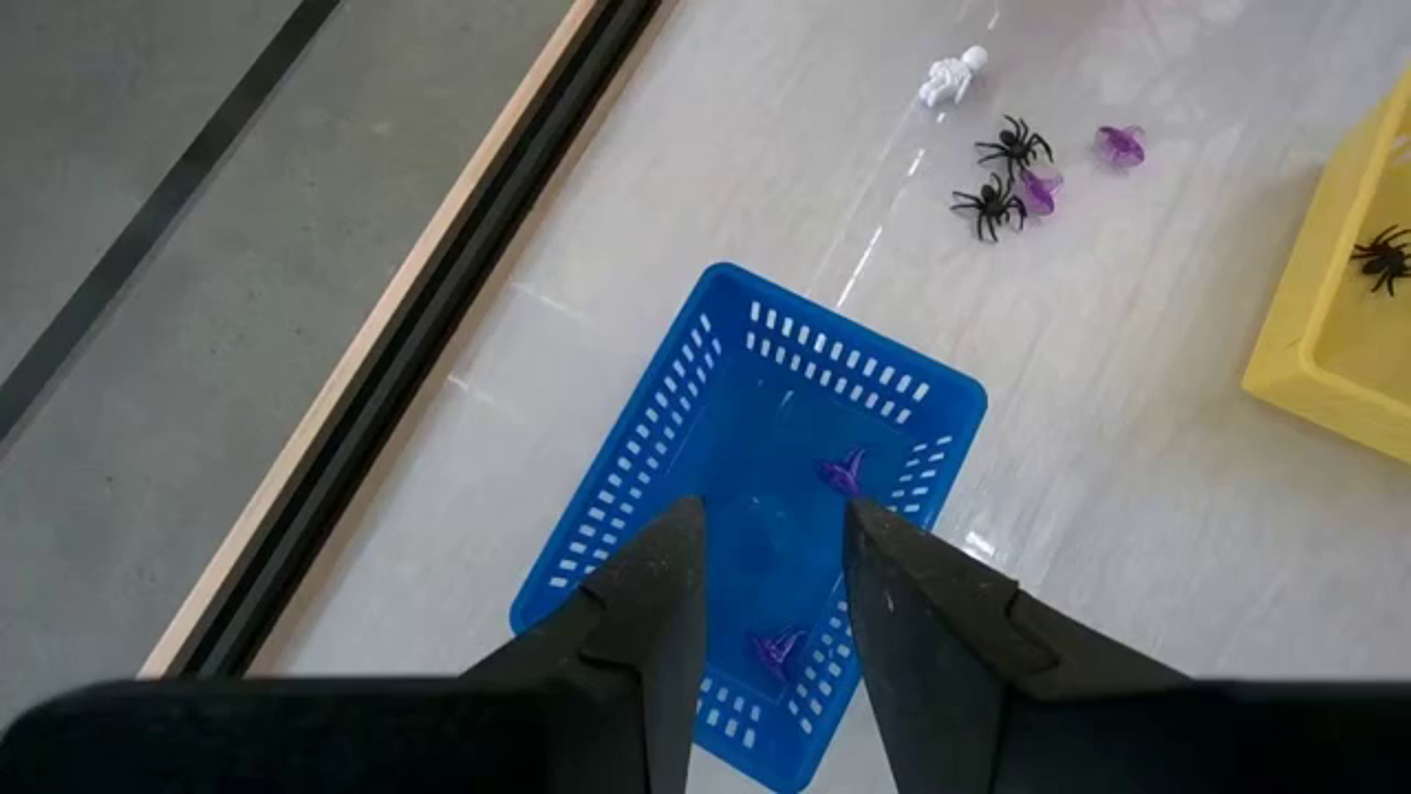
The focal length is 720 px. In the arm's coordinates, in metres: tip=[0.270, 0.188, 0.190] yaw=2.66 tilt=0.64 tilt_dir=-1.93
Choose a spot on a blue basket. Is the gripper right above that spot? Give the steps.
Blue basket: at (660, 442)
Spot straight below the gripper: (779, 582)
Gap right in the image ≈ -0.047 m
Gap up in the image ≈ 0.056 m
Image right, in the arm's axes = (cos(yaw), sin(yaw)) = (cos(2.66), sin(2.66)) = (-0.886, 0.463)
Image up, in the arm's axes = (-sin(yaw), cos(yaw)) = (-0.463, -0.886)
Move = gap right * image right + gap up * image up = -0.047 * (-0.886, 0.463) + 0.056 * (-0.463, -0.886) = (0.016, -0.071) m
New position = tip + move = (0.270, 0.188) + (0.016, -0.071) = (0.286, 0.117) m
Length of the move = sqrt(0.016^2 + (-0.071)^2) = 0.073 m
Lined up (within 0.02 m)? 0.073 >= 0.02, so no
